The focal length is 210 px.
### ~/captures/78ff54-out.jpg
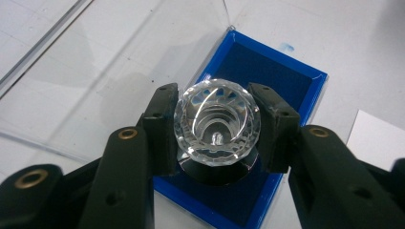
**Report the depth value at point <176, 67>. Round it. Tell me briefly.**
Along the camera's viewing axis, point <176, 67> is 0.17 metres out.

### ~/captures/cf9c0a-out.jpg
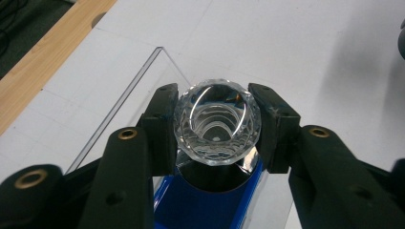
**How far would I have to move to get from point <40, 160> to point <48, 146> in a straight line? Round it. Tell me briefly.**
As the crow flies, point <40, 160> to point <48, 146> is 0.02 metres.

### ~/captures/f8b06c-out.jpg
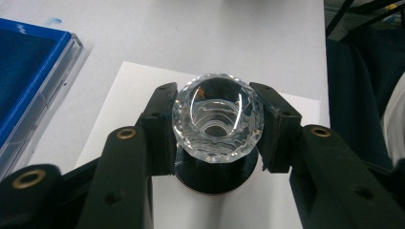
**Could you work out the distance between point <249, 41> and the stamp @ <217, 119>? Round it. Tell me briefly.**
The distance from point <249, 41> to the stamp @ <217, 119> is 0.10 metres.

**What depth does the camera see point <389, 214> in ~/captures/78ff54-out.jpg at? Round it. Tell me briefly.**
The camera is separated from point <389, 214> in ~/captures/78ff54-out.jpg by 0.05 metres.

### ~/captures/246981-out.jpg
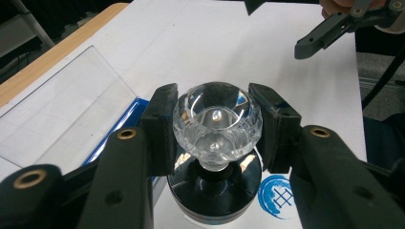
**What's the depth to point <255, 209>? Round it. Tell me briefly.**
The photo places point <255, 209> at a depth of 0.19 metres.

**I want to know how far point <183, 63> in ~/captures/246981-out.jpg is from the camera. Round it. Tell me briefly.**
Point <183, 63> in ~/captures/246981-out.jpg sits 0.35 metres from the camera.

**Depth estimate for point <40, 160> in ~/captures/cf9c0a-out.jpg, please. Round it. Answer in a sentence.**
The distance from the camera to point <40, 160> in ~/captures/cf9c0a-out.jpg is 0.24 metres.

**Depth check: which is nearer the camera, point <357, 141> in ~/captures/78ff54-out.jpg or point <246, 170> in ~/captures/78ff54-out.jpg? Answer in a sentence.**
When point <357, 141> in ~/captures/78ff54-out.jpg and point <246, 170> in ~/captures/78ff54-out.jpg are compared by distance to the camera, the closer is point <246, 170> in ~/captures/78ff54-out.jpg.

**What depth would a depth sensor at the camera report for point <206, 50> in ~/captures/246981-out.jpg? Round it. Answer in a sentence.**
In camera coordinates, point <206, 50> in ~/captures/246981-out.jpg has a depth of 0.37 metres.

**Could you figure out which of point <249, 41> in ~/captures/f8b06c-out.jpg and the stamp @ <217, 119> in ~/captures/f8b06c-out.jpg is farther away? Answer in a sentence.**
Between point <249, 41> in ~/captures/f8b06c-out.jpg and the stamp @ <217, 119> in ~/captures/f8b06c-out.jpg, the object deeper in the scene is point <249, 41> in ~/captures/f8b06c-out.jpg.

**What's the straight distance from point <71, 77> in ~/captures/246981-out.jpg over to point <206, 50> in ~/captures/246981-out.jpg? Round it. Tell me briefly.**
Straight-line distance, point <71, 77> in ~/captures/246981-out.jpg to point <206, 50> in ~/captures/246981-out.jpg: 0.22 metres.

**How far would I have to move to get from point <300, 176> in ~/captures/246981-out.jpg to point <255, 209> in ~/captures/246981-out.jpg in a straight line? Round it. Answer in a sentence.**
Point <255, 209> in ~/captures/246981-out.jpg lies at a distance from point <300, 176> in ~/captures/246981-out.jpg of about 0.14 metres.

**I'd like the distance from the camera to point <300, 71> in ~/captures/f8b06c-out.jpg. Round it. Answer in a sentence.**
The camera sees point <300, 71> in ~/captures/f8b06c-out.jpg at a depth of 0.16 metres.

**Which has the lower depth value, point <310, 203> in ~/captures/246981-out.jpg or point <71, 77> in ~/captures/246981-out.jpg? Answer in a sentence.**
Out of point <310, 203> in ~/captures/246981-out.jpg and point <71, 77> in ~/captures/246981-out.jpg, closest to the camera is point <310, 203> in ~/captures/246981-out.jpg.

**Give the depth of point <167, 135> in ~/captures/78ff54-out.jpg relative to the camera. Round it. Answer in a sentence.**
Seen from the camera, point <167, 135> in ~/captures/78ff54-out.jpg lies at a depth of 0.08 metres.

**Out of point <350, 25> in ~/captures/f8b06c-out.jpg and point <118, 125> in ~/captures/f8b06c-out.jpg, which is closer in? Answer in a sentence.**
From the camera's viewpoint, the closer of point <350, 25> in ~/captures/f8b06c-out.jpg and point <118, 125> in ~/captures/f8b06c-out.jpg is point <118, 125> in ~/captures/f8b06c-out.jpg.

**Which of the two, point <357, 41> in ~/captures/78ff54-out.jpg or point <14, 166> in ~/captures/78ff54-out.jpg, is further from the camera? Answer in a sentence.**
Of the two, point <357, 41> in ~/captures/78ff54-out.jpg and point <14, 166> in ~/captures/78ff54-out.jpg, the farther is point <357, 41> in ~/captures/78ff54-out.jpg.

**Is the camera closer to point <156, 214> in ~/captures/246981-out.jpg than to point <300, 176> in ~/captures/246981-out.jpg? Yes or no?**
No.

